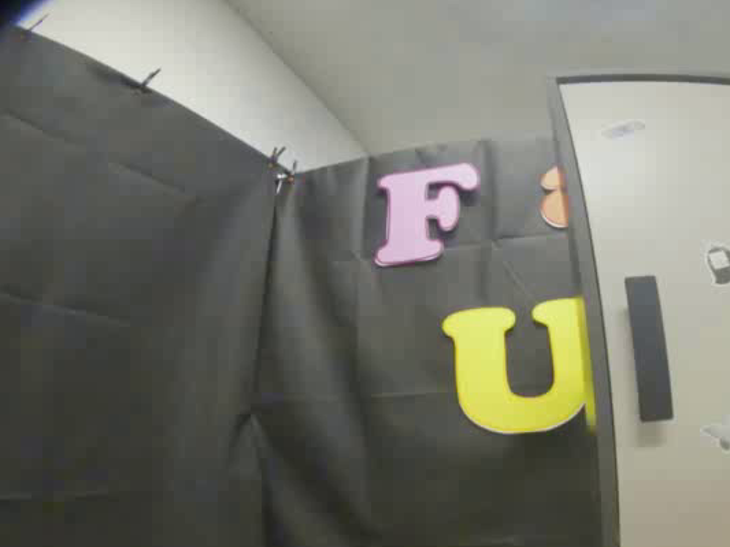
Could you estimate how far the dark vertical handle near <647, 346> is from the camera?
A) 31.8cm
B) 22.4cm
A
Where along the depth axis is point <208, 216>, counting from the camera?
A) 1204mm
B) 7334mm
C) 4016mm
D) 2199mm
A
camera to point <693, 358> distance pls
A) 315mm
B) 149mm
A
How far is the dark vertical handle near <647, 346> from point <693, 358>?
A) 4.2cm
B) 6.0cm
B
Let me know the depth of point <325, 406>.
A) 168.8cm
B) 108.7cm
B
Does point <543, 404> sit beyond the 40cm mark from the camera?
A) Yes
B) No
A
